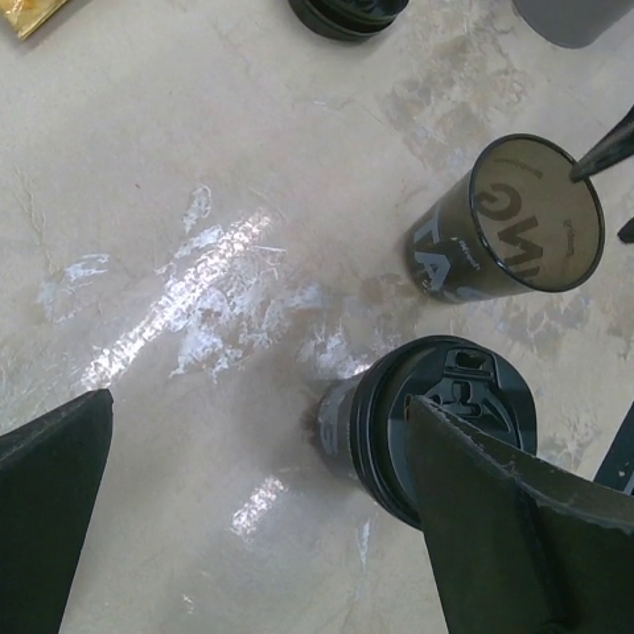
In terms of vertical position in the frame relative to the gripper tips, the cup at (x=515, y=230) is further up.
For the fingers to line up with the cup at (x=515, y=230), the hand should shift 16cm right.
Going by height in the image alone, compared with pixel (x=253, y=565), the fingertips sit higher.
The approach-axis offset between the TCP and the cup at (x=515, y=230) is 18cm.
